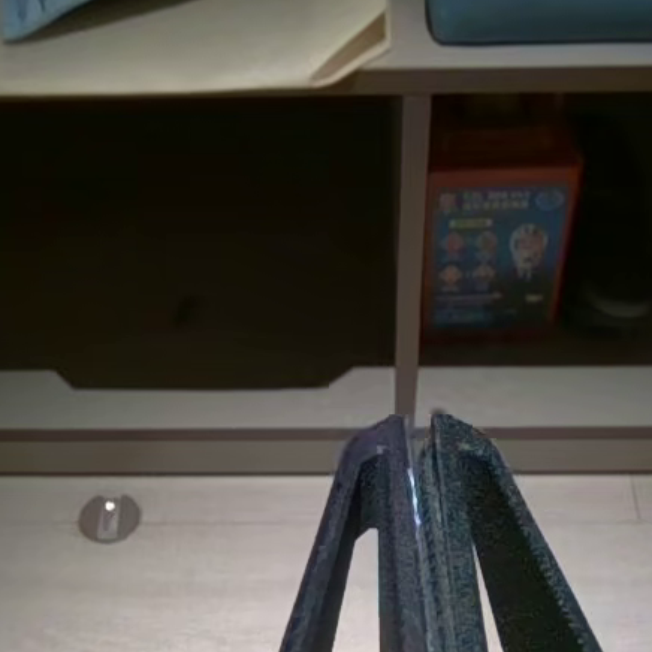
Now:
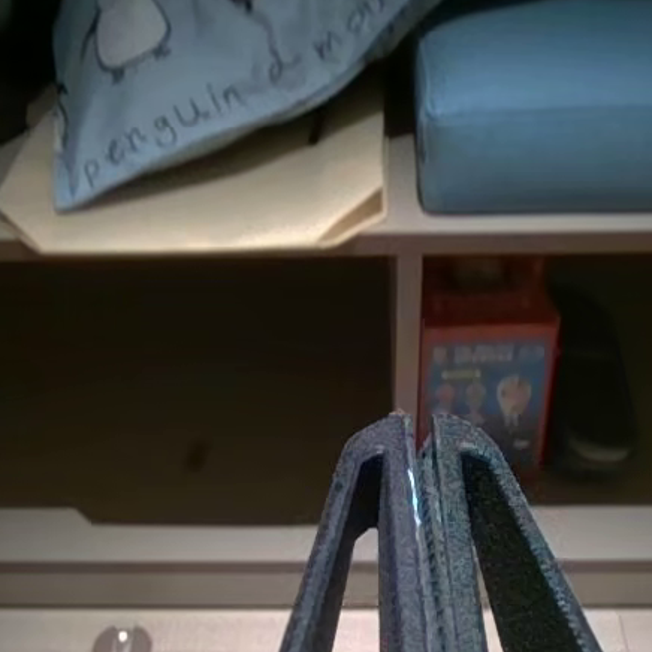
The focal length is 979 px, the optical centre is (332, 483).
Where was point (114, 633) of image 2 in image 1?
[101, 503]
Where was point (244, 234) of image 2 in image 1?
[224, 70]
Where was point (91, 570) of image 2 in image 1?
[73, 439]
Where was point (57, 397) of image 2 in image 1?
[29, 244]
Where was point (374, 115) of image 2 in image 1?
out of view
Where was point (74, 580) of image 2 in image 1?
[55, 449]
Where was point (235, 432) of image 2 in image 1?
[223, 284]
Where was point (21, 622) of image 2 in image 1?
[3, 492]
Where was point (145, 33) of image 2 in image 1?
out of view
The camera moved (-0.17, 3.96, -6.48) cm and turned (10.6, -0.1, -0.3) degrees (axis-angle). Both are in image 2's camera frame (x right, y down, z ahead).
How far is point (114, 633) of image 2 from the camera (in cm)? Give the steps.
Same point in image 1: (101, 503)
Lens distortion: small
Without the rotation = (101, 503) rotated by (-10.6, 0.1, 0.3) degrees = (97, 686)
Parallax in y = 686 − 633 = 53 px
Pixels from centre = 686 − 483 = 203 px
Depth = (focal length × move down − pixels from centre × move ahead) ÷ parallax = (979 × 3.96 − 203 × (-6.48)) ÷ 53 = (3876.84 − (-1315.44)) ÷ 53 = 5192.28 ÷ 53 = 98.0 cm
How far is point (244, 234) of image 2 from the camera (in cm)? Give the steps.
Same point in image 1: (224, 70)
Lens distortion: small
Without the rotation = (224, 70) rotated by (-10.6, 0.1, 0.3) degrees = (233, 270)
Parallax in y = 270 − 234 = 36 px
Pixels from centre = 270 − 483 = -213 px
Depth = (focal length × move down − pixels from centre × move ahead) ÷ parallax = (979 × 3.96 − (-213) × (-6.48)) ÷ 36 = (3876.84 − 1380.24) ÷ 36 = 2496.6 ÷ 36 = 69.3 cm
